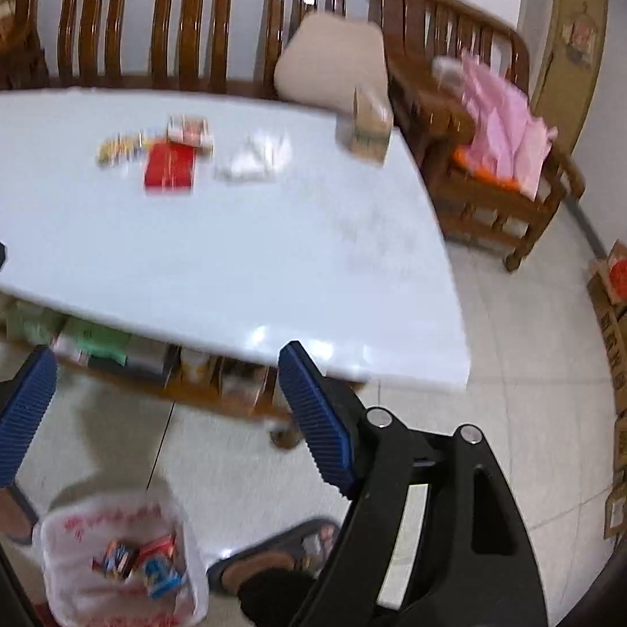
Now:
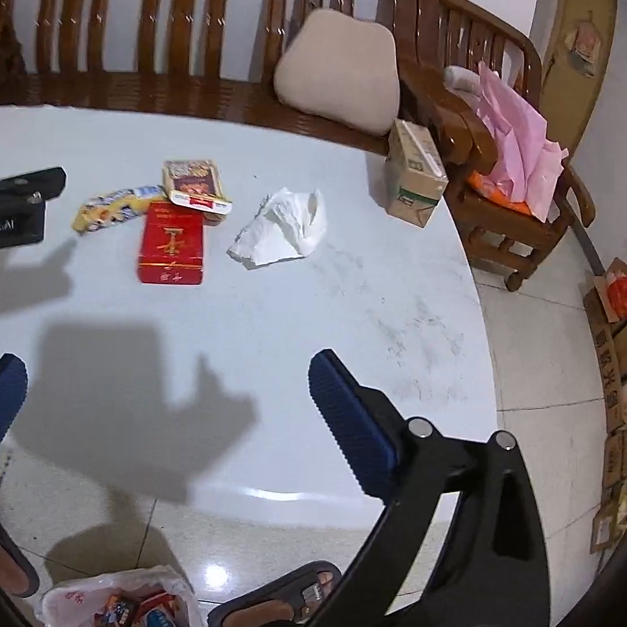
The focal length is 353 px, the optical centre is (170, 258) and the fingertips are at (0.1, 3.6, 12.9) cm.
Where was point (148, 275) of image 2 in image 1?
[150, 184]
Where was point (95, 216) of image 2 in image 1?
[113, 150]
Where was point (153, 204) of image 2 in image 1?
[156, 142]
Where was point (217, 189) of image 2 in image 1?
[207, 134]
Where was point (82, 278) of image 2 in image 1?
[100, 191]
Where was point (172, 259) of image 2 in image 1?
[169, 175]
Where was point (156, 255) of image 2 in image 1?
[157, 172]
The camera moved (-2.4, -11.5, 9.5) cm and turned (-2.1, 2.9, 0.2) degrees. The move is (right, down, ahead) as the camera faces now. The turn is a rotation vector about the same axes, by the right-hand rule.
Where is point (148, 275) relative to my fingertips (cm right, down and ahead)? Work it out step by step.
Match in image 1: (150, 184)
Lens distortion: small
With the camera's turn undone = (150, 184) rotated by (2.1, -2.9, -0.2) degrees = (131, 170)
Shift in y = 170 - 275 = -105 px
Pixels from centre = 170 - 258 = -88 px
Depth = (focal length · move down - pixels from centre · move ahead) / shift = (353 · (-11.5) - (-88) · 9.5) / (-105) = (-4059.5 - (-836)) / (-105) = -3223.5 / (-105) = 30.7 cm
Right of the camera = (x - centre x) · depth / focal length = (148 - 170) · 30.7 / 353 = -1.9 cm
Down from the camera = (y - centre y) · depth / focal length = (275 - 258) · 30.7 / 353 = 1.5 cm
From the fingertips = (right, down, depth) - fingertips = (-1.9, 1.5, 30.7) - (0.1, 3.6, 12.9) = (-2.0, -2.1, 17.8) cm
Between the fingers? no
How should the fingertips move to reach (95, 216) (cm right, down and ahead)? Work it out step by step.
Match in image 1: (113, 150)
Lens distortion: small
With the camera's turn undone = (113, 150) rotated by (2.1, -2.9, -0.2) degrees = (93, 135)
Shift in y = 135 - 216 = -81 px
Pixels from centre = 135 - 258 = -123 px
Depth = (focal length · move down - pixels from centre · move ahead) / shift = (353 · (-11.5) - (-123) · 9.5) / (-81) = (-4059.5 - (-1168.5)) / (-81) = -2891 / (-81) = 35.7 cm
Right of the camera ≈ -7.8 cm
Down from the camera ≈ -4.4 cm
From the fingertips = (right, down, depth) - fingertips = (-7.8, -4.4, 35.7) - (0.1, 3.6, 12.9) = (-7.9, -8.0, 22.8) cm
Between the fingers? no
